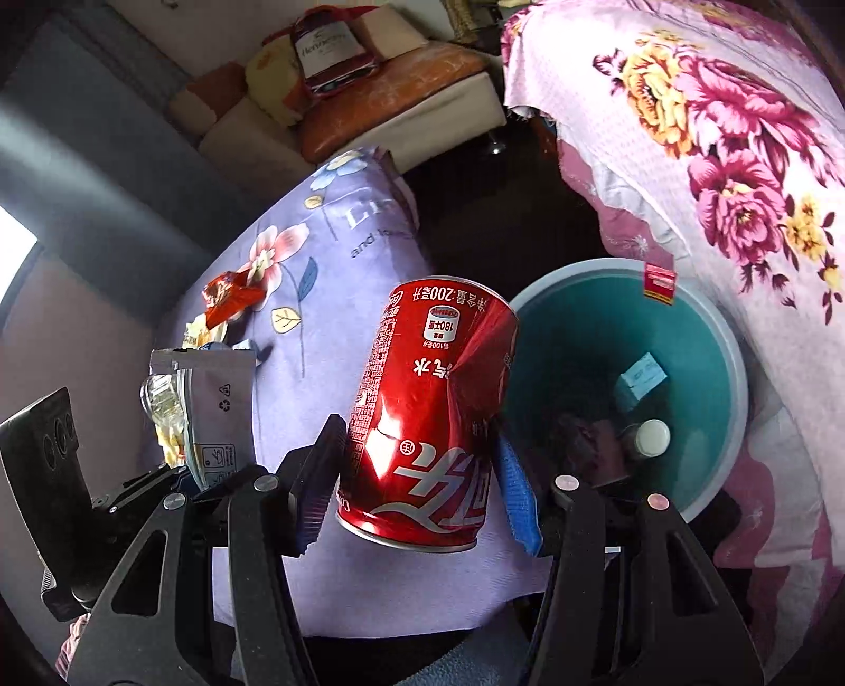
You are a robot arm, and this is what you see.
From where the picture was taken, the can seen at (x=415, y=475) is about 91 millimetres away.
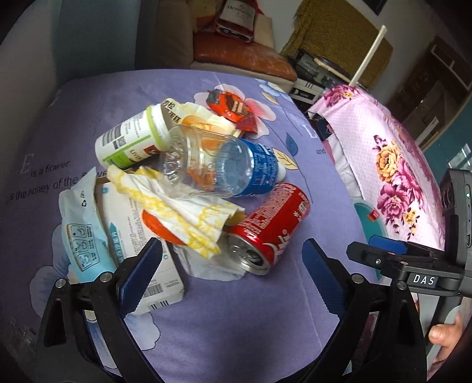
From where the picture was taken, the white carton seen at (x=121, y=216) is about 152 millimetres away.
